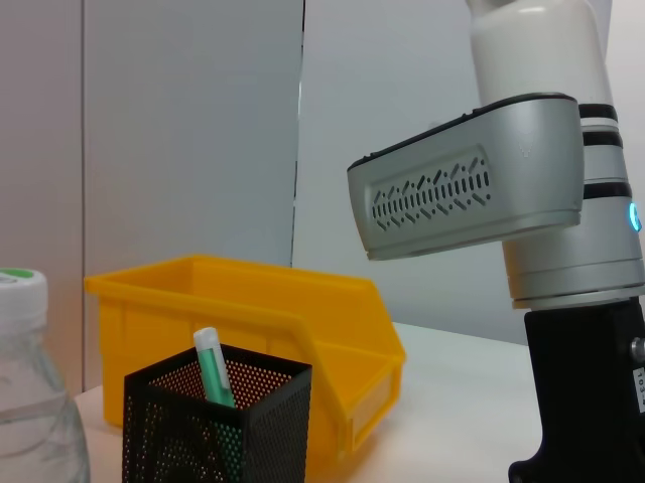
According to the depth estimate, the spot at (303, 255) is 93 cm from the camera.
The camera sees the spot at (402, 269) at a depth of 89 cm.
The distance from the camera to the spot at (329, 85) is 89 cm.
